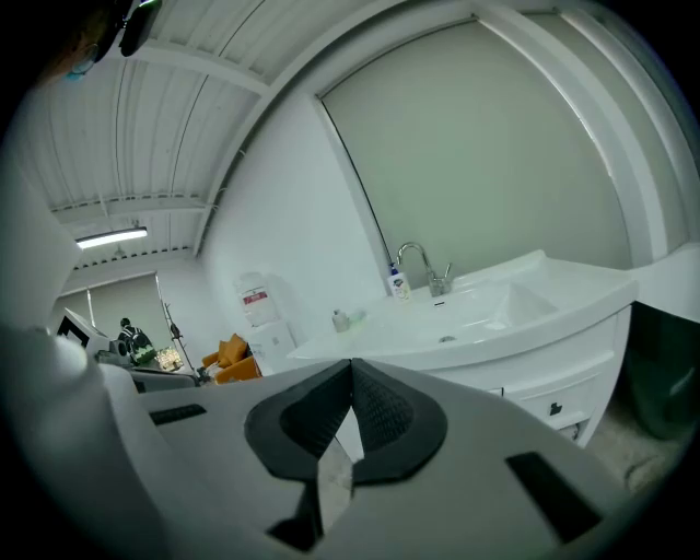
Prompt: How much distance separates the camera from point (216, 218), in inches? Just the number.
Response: 84.8

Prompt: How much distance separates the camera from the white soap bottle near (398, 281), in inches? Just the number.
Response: 29.1

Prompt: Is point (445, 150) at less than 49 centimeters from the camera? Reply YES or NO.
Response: NO

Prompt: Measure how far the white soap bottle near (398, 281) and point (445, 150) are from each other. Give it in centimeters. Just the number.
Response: 78.2

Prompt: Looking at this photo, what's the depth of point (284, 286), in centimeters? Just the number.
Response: 135.3

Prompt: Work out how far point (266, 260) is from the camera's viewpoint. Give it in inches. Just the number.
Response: 57.3

